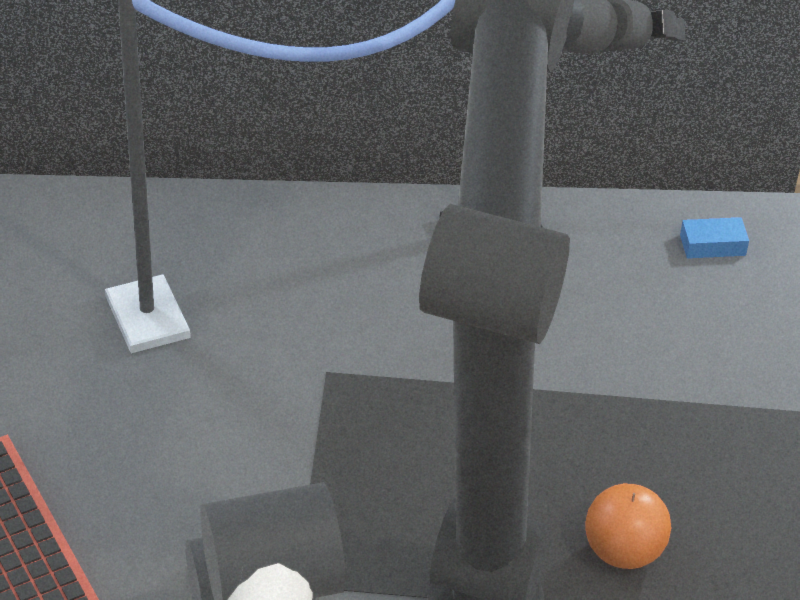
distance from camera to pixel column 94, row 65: 2.34 meters
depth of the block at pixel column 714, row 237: 2.24 meters
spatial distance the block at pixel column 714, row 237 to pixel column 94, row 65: 0.72 meters
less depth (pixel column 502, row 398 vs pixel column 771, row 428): pixel column 502, row 398
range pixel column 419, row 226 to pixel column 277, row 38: 0.27 meters
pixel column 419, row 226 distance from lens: 2.27 meters
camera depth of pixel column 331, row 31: 2.31 meters
